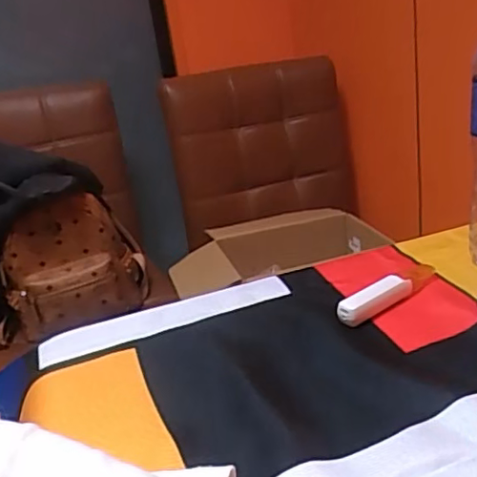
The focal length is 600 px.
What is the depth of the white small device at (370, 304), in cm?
46.9
